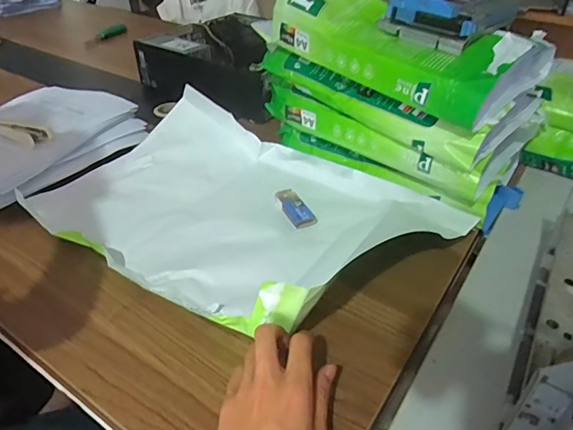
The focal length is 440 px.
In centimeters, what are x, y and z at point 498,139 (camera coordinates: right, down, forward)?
(29.4, -10.4, 60.6)

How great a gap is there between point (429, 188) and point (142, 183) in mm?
425

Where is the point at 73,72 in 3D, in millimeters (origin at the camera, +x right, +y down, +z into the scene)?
(-671, -449, 1409)

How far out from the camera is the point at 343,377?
42.8 centimetres

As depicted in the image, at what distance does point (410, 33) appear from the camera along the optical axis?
0.558 meters

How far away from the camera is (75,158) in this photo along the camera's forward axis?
0.690 meters

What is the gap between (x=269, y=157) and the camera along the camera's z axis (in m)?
0.739

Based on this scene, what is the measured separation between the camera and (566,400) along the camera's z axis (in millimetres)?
284

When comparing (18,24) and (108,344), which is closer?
(108,344)

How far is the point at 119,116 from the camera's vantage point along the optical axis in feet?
2.642

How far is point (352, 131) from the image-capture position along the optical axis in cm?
63.8

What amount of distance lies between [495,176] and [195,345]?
0.447m

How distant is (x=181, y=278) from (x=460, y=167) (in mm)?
366

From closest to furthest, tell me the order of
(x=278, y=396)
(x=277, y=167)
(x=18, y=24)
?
(x=278, y=396), (x=277, y=167), (x=18, y=24)

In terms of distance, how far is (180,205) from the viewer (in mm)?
673

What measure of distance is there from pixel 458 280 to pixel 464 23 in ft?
0.993

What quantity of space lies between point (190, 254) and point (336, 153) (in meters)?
0.283

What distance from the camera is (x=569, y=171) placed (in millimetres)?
709

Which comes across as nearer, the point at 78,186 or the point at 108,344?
the point at 108,344

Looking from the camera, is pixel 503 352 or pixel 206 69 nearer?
pixel 503 352

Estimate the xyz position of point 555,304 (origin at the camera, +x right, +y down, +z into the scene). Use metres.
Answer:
(0.239, 0.079, 0.389)

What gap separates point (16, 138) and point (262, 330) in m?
0.540

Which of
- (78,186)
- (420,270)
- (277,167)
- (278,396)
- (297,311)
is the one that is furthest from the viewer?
(277,167)
